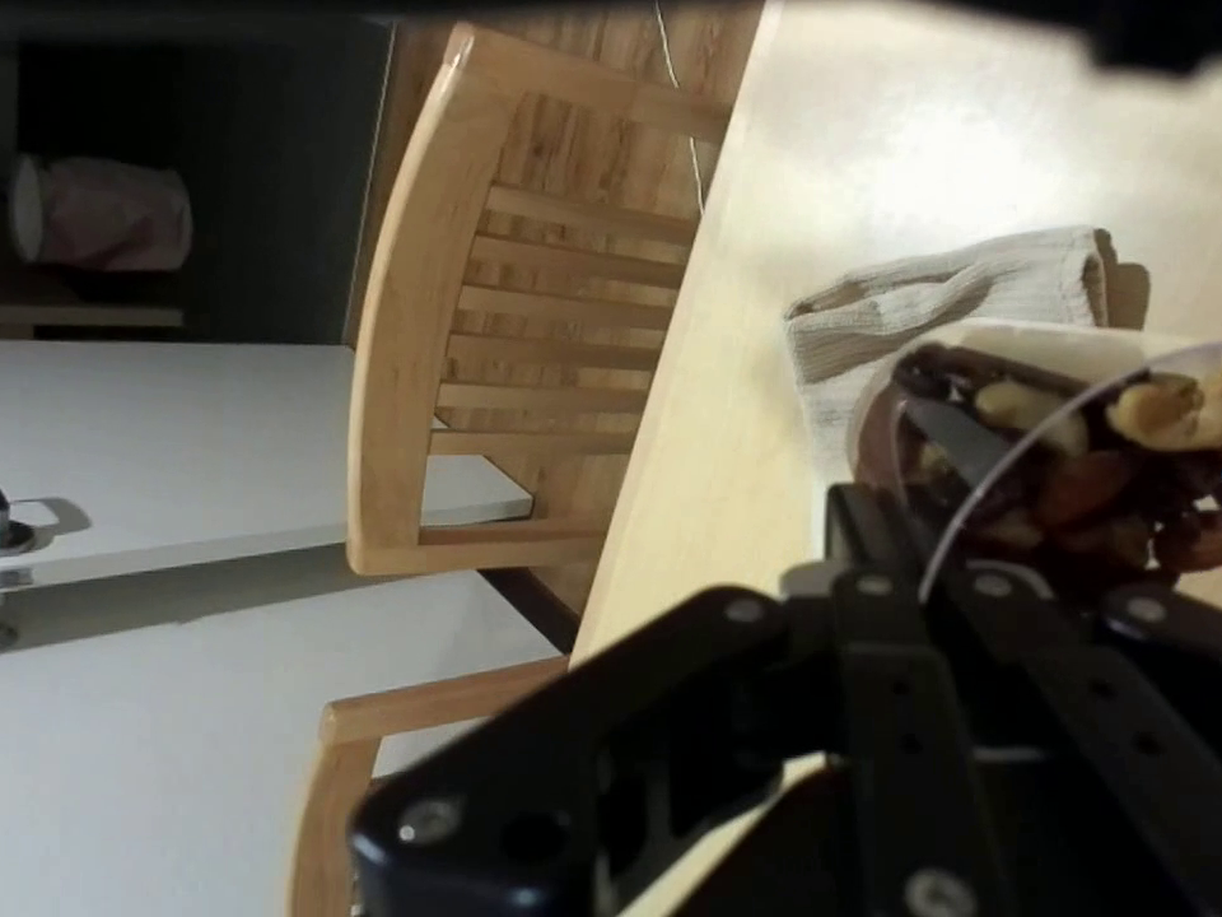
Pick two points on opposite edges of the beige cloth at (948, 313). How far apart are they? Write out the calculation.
Real size ≈ 18.8 cm
Edges: (802, 401), (1092, 229)
Size in pixels = √((1092 - 802)² + (401 - 229)²) = 337 px
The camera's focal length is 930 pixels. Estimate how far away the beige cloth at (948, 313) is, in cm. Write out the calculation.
Depth = focal length × real size / size in pixels = 930 × 18.8 / 337 = 51.9 cm
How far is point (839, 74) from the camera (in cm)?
57.2
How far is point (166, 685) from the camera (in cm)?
150.3
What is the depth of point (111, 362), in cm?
219.3
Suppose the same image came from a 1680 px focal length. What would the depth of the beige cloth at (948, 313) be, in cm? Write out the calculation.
Depth = focal length × real size / size in pixels = 1680 × 18.8 / 337 = 93.7 cm
